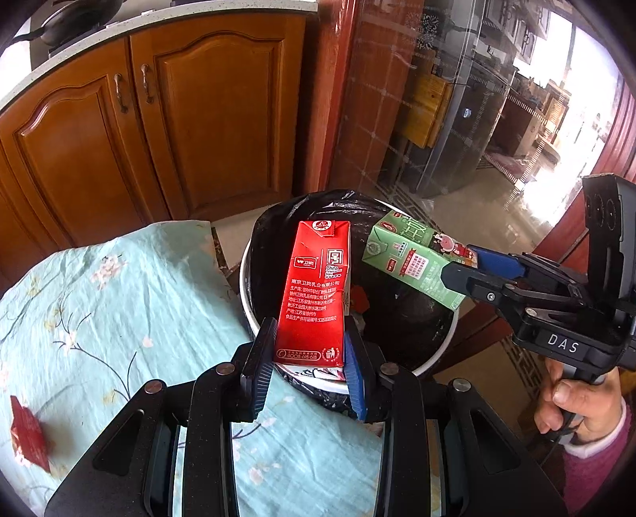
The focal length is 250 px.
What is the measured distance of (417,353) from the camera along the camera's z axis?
0.205 meters

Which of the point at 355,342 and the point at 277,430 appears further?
the point at 277,430

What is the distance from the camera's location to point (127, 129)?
0.432 m

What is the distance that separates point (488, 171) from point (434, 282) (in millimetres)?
287

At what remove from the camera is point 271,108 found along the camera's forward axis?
61.2cm

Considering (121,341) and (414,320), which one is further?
(414,320)

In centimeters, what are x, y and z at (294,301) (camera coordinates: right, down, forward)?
(-0.5, 1.9, 11.4)

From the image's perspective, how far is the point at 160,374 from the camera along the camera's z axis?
0.531ft

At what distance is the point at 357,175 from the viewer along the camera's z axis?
2.038 ft

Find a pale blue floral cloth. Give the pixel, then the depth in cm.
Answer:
(120,318), 18.4 cm

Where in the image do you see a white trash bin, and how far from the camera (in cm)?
(445,345), 16.7 cm

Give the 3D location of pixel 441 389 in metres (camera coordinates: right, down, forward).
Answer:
(0.046, 0.044, 0.067)

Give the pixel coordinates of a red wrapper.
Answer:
[27,432]

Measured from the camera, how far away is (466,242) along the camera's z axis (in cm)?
37.8

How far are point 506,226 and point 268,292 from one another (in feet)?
1.218

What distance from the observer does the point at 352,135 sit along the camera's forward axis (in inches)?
22.52

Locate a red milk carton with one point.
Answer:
(319,289)

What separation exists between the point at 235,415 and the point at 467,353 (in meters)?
0.526

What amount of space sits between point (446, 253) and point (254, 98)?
0.648 m

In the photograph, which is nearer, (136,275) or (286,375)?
(286,375)

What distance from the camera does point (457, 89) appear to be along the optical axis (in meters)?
0.655
